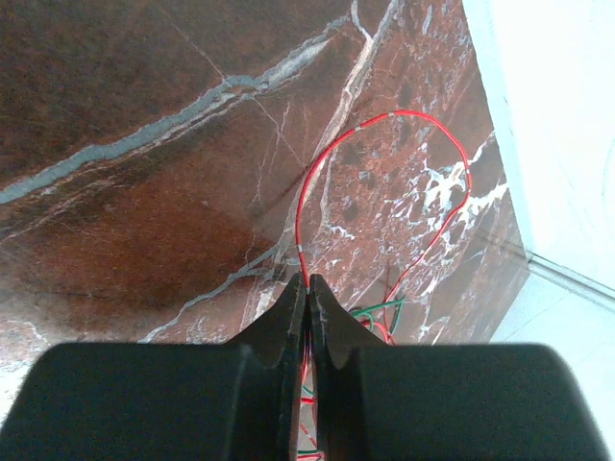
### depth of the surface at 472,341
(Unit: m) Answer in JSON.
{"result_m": 0.541}

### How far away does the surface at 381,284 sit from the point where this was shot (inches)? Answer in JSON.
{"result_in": 8.7}

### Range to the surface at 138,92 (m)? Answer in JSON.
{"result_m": 0.081}

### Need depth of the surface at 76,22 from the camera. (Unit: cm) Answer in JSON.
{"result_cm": 6.8}

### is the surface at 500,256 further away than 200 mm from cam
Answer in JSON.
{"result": true}

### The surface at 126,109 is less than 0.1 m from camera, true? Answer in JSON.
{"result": true}

